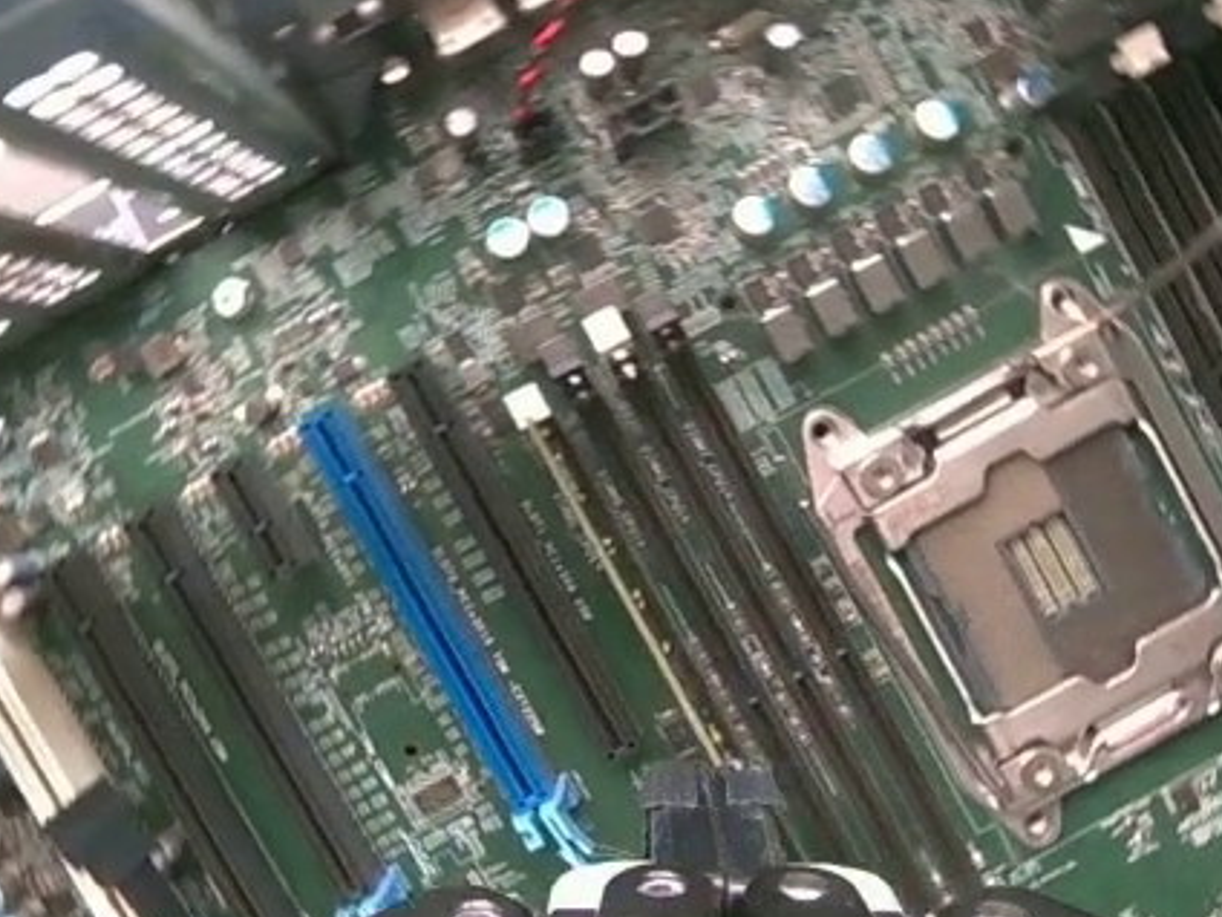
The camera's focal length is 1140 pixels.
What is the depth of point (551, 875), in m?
0.237
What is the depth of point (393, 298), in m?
0.234
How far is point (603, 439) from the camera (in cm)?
23.2
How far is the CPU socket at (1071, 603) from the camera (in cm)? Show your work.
True span: about 8.5 cm
Edge pixels: (955, 392), (1151, 749)
Apparent span = sqrt((1151 - 955)^2 + (749 - 392)^2) = 407 px
Depth = focal length * true span / apparent span = 1140 * 8.5 / 407 = 23.8 cm
